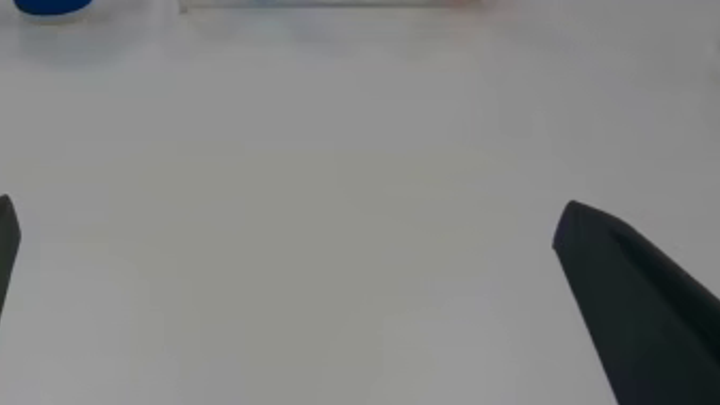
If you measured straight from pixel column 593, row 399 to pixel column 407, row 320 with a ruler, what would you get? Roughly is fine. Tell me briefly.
Close to 8 centimetres.
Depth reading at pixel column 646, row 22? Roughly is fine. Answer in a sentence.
It's about 56 centimetres away.
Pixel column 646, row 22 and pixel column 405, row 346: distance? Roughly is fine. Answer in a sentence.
It's about 38 centimetres.
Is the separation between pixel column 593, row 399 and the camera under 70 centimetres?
yes
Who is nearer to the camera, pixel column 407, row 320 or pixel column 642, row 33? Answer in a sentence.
Pixel column 407, row 320 sits closer.
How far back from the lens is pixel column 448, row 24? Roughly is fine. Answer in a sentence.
Its depth is about 53 centimetres.
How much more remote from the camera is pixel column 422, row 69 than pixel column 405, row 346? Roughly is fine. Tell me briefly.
Roughly 18 centimetres farther from the camera.
